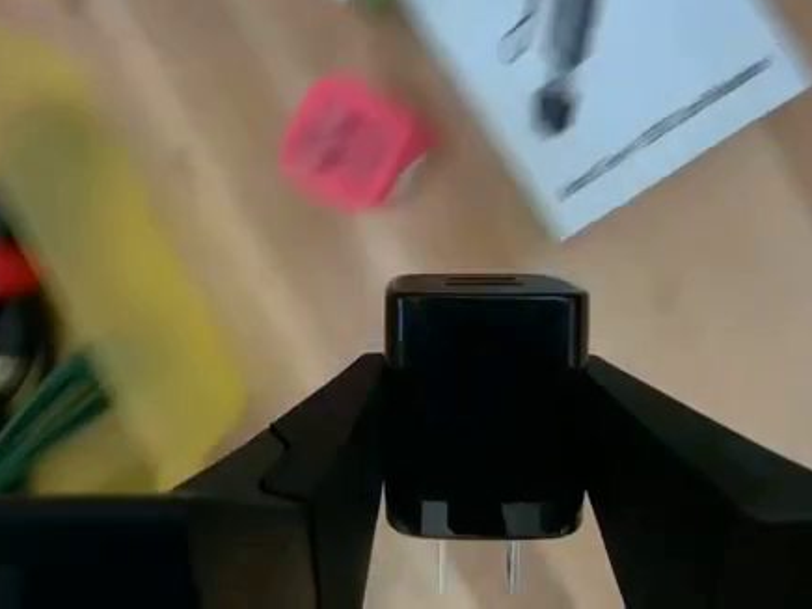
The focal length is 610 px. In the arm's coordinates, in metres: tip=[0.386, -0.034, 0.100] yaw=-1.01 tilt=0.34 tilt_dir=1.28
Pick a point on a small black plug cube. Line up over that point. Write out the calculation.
Small black plug cube: at (487, 341)
Where the gripper would land: (486, 384)
Gap right in the picture ≈ 0.002 m
Gap up in the picture ≈ 0.011 m
Picture right, in the arm's axes = (cos(yaw), sin(yaw)) = (cos(-1.01), sin(-1.01)) = (0.532, -0.847)
Picture up, in the arm's axes = (-sin(yaw), cos(yaw)) = (0.847, 0.532)
Move = gap right × picture right + gap up × picture up = 0.002 × (0.532, -0.847) + 0.011 × (0.847, 0.532) = (0.010, 0.004) m
Target = tip + move = (0.386, -0.034) + (0.010, 0.004) = (0.396, -0.030) m
Distance to move = √(0.010² + 0.004²) = 0.011 m
Lined up to begin with (within 0.02 m)? 0.011 < 0.02, so yes
